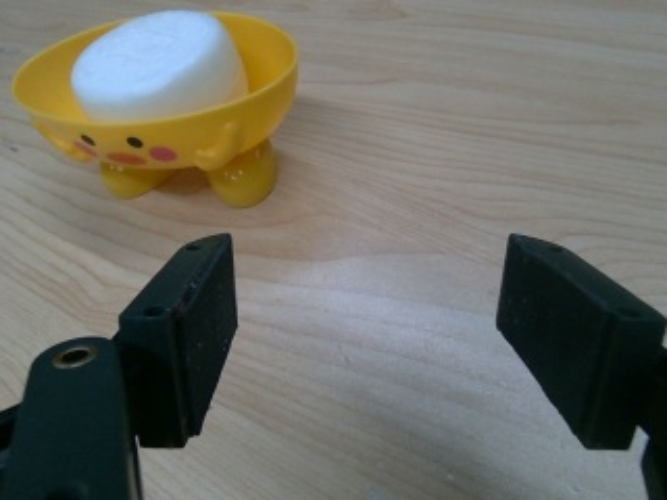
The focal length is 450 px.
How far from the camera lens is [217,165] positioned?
0.17 m

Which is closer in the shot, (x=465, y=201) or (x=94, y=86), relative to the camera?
(x=94, y=86)

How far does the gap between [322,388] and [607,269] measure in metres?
0.11

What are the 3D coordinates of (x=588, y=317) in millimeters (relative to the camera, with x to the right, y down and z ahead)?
(42, 11, 75)

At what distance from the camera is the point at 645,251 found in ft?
0.53

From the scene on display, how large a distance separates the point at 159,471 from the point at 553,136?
8.00 inches

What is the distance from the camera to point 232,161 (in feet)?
0.62

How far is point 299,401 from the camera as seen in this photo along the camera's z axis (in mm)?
150

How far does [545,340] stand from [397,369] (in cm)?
7.0

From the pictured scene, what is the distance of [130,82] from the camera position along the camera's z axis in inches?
6.30

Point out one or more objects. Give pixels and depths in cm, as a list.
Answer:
- yellow dish [203, 126]: 15.8 cm
- white soap bar [161, 63]: 16.2 cm

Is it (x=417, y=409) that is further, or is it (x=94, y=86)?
(x=94, y=86)

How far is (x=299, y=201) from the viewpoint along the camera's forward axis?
0.20 meters

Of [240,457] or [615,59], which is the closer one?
[240,457]

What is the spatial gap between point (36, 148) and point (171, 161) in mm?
137

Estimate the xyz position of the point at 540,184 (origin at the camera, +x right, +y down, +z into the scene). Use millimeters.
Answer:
(85, -27, 186)

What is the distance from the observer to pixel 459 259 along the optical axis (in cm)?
17.2

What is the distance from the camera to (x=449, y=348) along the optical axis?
0.501 feet
